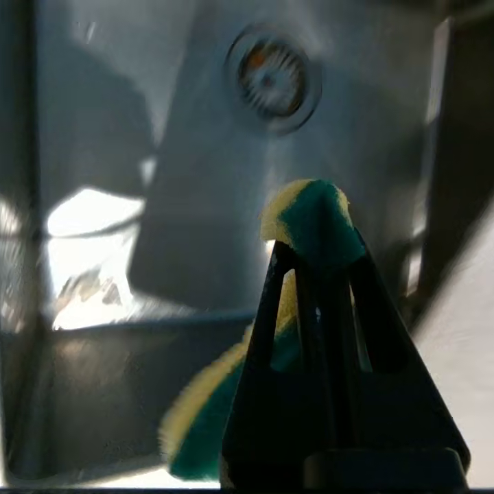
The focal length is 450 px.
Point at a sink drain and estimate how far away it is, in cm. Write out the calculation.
Position in the image: (272, 73)
Edge pixels: (232, 47), (311, 112)
Size in the image = √((311 − 232)² + (112 − 47)²) = 102 px
True size ≈ 11.3 cm
Depth = focal length × true size ÷ size in the image = 450 × 11.3 ÷ 102 = 49.9 cm
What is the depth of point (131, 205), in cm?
44.0
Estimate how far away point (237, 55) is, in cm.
47.3
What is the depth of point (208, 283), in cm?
48.0
